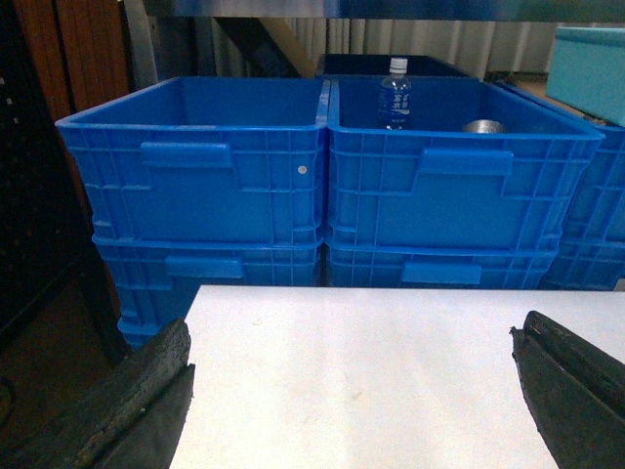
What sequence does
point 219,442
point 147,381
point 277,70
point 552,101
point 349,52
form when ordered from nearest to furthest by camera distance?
point 147,381, point 219,442, point 552,101, point 277,70, point 349,52

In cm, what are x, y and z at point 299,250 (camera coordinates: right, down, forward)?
(-3.0, 0.9, 52.5)

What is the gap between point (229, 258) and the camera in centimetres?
52.5

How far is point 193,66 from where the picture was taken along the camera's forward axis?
105.0cm

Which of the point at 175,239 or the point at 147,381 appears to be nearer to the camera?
the point at 147,381

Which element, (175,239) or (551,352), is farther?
(175,239)

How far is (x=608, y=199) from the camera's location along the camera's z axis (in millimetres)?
520

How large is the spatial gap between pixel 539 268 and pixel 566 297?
5.0 centimetres

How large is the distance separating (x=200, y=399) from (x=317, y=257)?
0.776ft

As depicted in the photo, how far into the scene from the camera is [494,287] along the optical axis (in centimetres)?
55.1

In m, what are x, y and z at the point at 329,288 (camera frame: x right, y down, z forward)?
(0.011, 0.061, 0.532)

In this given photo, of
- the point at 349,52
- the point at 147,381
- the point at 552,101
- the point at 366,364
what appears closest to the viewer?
the point at 147,381

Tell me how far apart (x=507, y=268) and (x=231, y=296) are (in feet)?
1.22

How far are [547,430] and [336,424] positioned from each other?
289mm

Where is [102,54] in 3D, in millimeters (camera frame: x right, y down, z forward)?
(-430, -372, 770)

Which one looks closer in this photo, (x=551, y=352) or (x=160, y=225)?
(x=551, y=352)

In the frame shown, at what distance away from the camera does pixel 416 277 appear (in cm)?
53.0

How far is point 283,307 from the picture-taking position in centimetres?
49.8

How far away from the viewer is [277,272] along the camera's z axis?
1.779ft

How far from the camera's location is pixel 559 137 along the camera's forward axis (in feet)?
1.45

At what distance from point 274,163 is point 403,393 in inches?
11.24

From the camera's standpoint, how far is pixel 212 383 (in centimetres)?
39.6

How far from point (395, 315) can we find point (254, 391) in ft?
0.64
